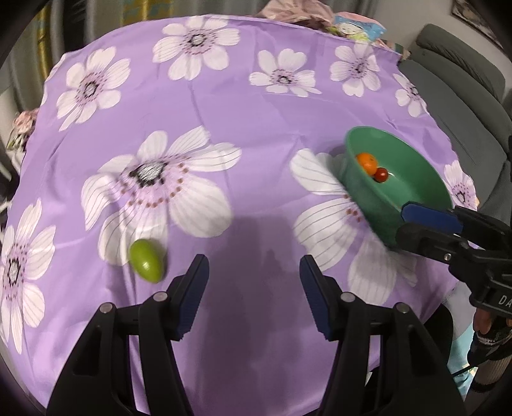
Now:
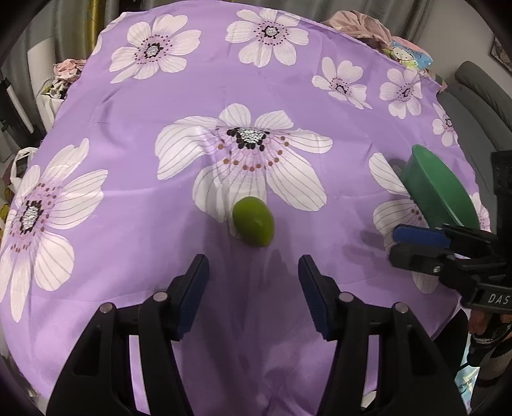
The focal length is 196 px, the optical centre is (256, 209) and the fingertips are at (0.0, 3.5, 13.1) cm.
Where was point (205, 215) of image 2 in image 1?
[106, 263]
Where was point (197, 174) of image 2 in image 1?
[102, 224]
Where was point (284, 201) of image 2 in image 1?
[183, 231]
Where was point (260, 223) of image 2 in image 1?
[147, 264]
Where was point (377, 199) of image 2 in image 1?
[300, 205]
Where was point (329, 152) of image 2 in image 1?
[237, 165]
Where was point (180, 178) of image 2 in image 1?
[95, 229]
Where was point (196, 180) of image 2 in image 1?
[101, 231]
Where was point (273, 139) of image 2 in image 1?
[171, 169]
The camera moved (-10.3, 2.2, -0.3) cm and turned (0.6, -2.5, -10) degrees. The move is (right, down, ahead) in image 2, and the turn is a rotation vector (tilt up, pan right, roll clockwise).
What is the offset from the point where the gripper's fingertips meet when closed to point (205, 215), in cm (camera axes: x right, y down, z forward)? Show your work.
In image 1: (106, 263)
Lens distortion: too large to triangulate
Depth by eye ≈ 15.2 cm
Right of the camera = (x - centre x) * depth / focal length = (205 - 256) * 15.2 / 196 = -4.0 cm
Down from the camera = (y - centre y) * depth / focal length = (215 - 209) * 15.2 / 196 = 0.5 cm
From the fingertips = (right, down, depth) - fingertips = (-4.0, 0.5, 15.2) - (0.0, 3.5, 13.1) = (-4.0, -3.0, 2.1) cm
Between the fingers? no
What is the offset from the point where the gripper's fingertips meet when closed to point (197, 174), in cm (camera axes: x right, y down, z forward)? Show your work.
In image 1: (102, 224)
Lens distortion: too large to triangulate
Depth by eye ≈ 16.8 cm
Right of the camera ≈ -5.2 cm
Down from the camera ≈ -3.2 cm
From the fingertips = (right, down, depth) - fingertips = (-5.2, -3.2, 16.8) - (0.0, 3.5, 13.1) = (-5.2, -6.7, 3.7) cm
Between the fingers? no
